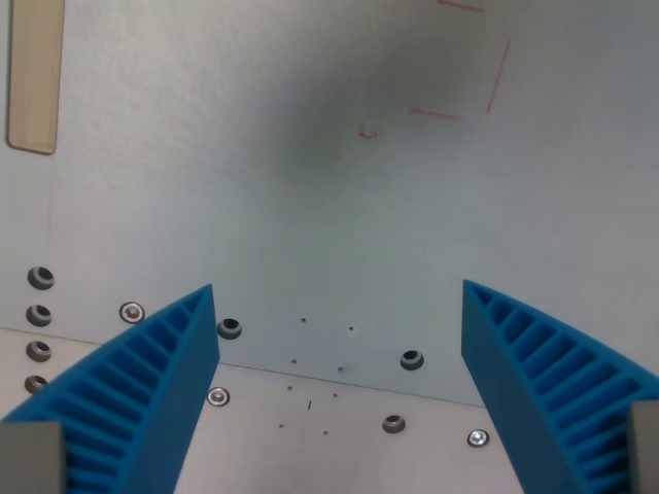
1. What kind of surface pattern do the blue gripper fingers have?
The blue fingers have a row of parallel ridges with dark gaps between them.
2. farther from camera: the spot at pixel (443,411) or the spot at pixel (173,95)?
spot at pixel (443,411)
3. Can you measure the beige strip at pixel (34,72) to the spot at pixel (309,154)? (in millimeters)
186
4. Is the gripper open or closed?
It is open.
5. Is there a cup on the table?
No, there is no cup on the table.
